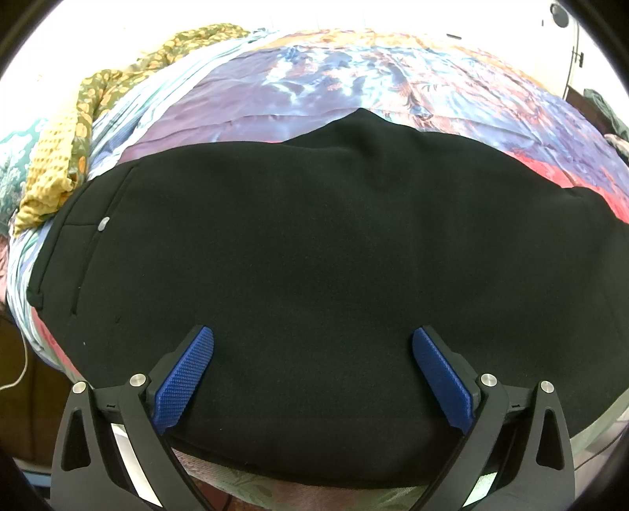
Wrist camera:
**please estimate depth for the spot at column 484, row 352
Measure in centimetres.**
9.0 centimetres

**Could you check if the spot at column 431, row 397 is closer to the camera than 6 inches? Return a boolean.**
True

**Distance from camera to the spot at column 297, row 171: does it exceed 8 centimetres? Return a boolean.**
True

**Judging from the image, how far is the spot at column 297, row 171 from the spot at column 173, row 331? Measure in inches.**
4.5 inches

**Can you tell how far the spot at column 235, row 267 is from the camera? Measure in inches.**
4.7 inches

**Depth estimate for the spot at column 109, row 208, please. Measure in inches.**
5.7 inches

